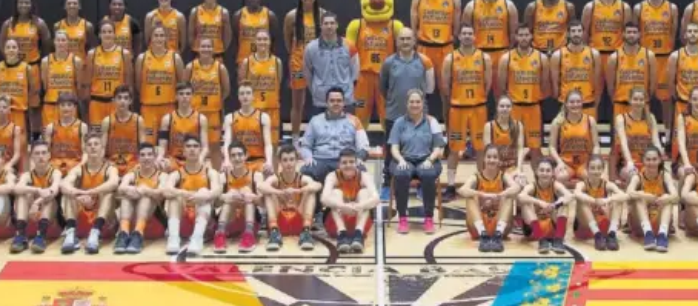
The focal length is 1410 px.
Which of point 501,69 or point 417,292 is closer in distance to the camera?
point 417,292

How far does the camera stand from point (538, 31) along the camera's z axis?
1435cm

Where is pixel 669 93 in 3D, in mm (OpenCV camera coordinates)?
(3128, -585, 13716)

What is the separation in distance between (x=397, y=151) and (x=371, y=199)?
0.82 m

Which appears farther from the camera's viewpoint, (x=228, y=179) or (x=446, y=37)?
(x=446, y=37)

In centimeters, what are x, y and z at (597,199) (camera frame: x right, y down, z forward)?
(202, 37, 1143)

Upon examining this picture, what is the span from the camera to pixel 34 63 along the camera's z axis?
1397 cm

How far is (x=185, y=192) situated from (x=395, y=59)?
2565 mm

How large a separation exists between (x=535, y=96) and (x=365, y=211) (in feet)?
8.54

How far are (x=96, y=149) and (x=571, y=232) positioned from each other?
4015 mm

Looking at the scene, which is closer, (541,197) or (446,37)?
(541,197)

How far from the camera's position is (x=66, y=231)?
37.2 ft

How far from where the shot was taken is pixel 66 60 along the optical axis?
43.4 ft

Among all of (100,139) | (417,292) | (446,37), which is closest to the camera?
(417,292)

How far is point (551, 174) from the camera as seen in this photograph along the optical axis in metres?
11.4

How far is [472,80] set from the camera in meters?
13.0

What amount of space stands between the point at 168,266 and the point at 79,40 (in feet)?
13.2

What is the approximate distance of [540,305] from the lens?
970 centimetres

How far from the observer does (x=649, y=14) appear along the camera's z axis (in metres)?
14.2

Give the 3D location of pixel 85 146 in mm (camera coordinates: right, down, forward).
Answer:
(-2174, -51, 11667)

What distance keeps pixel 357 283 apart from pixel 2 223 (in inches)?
125

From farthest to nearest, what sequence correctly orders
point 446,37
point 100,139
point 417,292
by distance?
point 446,37 → point 100,139 → point 417,292

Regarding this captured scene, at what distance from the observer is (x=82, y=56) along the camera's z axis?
1404cm
